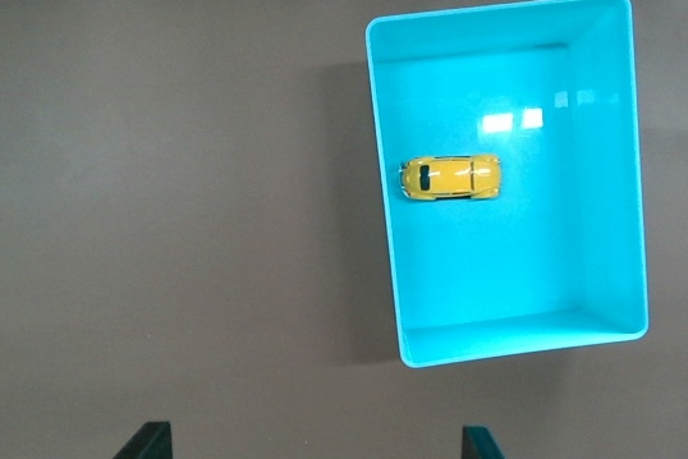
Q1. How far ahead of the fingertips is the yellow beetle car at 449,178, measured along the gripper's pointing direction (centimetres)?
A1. Close to 36.2 centimetres.

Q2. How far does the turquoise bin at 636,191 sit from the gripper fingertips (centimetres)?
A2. Something like 40.3 centimetres.

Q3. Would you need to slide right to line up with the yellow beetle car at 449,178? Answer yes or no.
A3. yes

